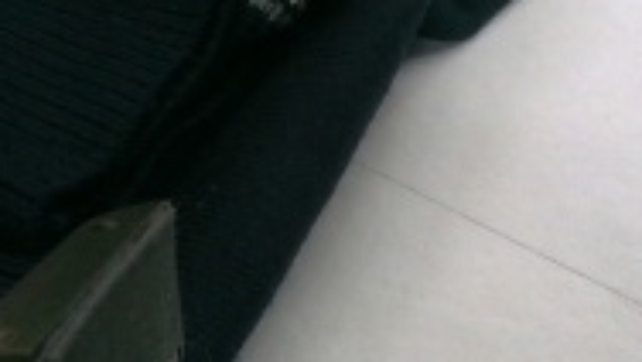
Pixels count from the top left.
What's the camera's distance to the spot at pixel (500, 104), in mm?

187mm

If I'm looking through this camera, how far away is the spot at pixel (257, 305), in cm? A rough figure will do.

13cm

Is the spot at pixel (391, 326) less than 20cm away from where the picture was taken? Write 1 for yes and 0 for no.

1

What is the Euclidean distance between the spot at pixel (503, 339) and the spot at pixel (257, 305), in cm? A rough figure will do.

5cm

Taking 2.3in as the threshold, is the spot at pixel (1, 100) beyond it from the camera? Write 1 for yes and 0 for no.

1

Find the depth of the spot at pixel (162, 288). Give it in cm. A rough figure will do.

9cm

